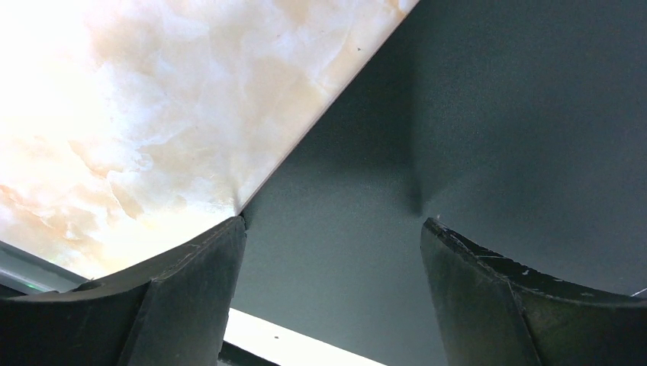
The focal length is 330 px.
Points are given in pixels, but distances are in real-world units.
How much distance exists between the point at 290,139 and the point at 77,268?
0.129 m

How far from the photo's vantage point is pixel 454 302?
0.346ft

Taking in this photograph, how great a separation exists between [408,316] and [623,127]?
0.486 ft

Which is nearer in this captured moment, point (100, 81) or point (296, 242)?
point (100, 81)

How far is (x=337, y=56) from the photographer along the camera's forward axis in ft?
0.370

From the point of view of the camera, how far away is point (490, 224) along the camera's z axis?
0.165m

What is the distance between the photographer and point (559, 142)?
0.458ft

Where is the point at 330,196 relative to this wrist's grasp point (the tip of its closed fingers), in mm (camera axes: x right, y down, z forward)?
(1, -13, -1)

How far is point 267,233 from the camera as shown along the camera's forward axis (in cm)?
15.9

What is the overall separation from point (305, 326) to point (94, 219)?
0.131 metres

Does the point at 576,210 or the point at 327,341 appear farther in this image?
the point at 327,341

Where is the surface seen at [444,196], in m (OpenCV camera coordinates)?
(0.053, 0.006, 0.153)

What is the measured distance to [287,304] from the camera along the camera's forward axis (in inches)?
7.54

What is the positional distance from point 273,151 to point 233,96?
27mm

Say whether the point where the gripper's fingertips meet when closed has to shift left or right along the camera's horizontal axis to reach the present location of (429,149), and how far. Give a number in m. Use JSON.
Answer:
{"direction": "right", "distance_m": 0.042}

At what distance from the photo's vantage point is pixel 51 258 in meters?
0.157

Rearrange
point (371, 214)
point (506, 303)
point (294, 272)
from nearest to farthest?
1. point (506, 303)
2. point (371, 214)
3. point (294, 272)

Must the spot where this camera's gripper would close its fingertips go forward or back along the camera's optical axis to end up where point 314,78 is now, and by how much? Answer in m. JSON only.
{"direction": "back", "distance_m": 0.032}

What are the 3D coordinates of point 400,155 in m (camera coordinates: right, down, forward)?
(0.030, -0.011, 0.138)

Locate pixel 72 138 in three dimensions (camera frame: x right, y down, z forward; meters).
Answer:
(-0.097, -0.017, 0.123)

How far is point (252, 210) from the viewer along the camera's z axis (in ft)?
0.493

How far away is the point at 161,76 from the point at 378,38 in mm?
75

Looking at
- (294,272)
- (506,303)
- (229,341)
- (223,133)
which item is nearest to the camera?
(506,303)

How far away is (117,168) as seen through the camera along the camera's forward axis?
0.433 ft

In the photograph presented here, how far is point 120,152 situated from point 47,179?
0.114 feet

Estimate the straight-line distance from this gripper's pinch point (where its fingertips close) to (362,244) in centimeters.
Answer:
2.7

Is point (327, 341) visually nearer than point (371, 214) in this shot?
No
